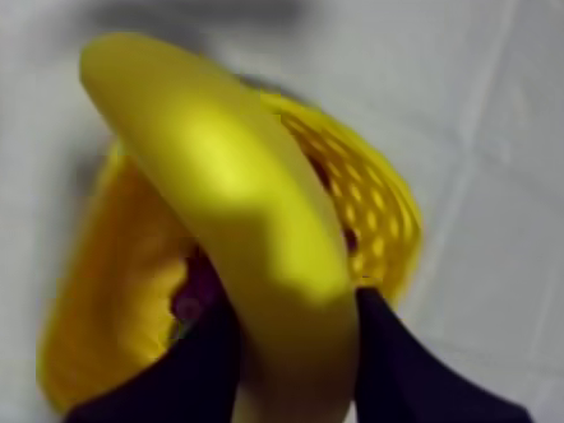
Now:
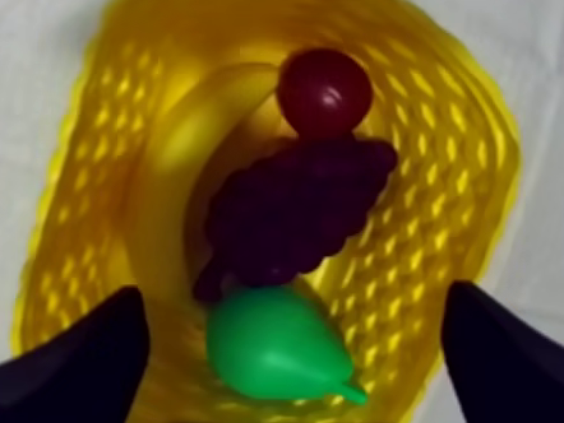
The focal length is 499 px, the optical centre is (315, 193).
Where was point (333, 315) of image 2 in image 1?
hidden
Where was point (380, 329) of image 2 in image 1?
hidden
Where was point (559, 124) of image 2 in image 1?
[469, 194]
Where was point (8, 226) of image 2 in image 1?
[13, 257]
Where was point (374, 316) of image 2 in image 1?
hidden
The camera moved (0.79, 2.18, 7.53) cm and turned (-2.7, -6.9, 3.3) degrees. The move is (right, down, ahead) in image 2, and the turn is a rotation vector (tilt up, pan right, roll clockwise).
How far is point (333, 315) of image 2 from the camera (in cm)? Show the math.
Match in image 1: hidden, so can't triangulate
Estimated depth ≈ 28.5 cm
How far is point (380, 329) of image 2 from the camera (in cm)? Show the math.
Match in image 1: hidden, so can't triangulate
Estimated depth ≈ 25.9 cm
